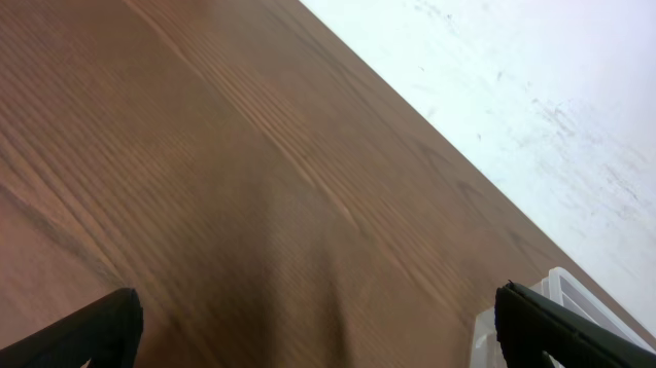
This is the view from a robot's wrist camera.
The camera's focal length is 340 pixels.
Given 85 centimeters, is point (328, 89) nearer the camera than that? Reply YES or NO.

YES

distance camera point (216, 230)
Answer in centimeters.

Roughly 25.2 centimeters.

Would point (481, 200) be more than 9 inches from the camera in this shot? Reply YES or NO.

YES

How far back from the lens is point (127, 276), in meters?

0.201 meters or so.

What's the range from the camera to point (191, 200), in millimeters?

255 millimeters.

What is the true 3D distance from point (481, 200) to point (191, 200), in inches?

approx 17.7 inches

